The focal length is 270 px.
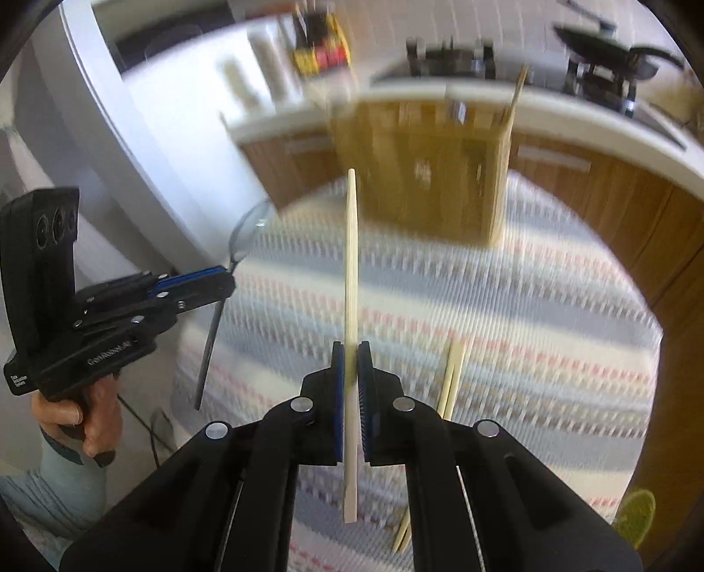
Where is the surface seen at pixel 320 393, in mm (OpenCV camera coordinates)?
(-10, 35, 84)

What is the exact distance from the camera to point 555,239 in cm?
25.4

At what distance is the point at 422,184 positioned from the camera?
253 millimetres

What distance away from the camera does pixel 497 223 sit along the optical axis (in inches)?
10.17

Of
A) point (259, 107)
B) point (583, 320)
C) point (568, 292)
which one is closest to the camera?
point (583, 320)

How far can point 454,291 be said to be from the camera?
263mm

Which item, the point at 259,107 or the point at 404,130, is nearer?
the point at 404,130

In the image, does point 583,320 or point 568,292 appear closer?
point 583,320

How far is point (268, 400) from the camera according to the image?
0.828ft

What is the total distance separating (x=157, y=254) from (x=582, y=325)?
3.446ft

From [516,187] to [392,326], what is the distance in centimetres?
26.6

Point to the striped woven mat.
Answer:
[529, 308]

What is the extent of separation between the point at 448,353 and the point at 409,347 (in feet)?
0.124

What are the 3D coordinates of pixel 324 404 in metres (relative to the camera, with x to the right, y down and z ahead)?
(-0.009, 0.037, 0.079)

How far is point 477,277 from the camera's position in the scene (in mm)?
263

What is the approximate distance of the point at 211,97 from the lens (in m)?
0.467

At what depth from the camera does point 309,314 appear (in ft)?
0.980

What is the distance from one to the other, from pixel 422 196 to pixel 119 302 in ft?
0.954
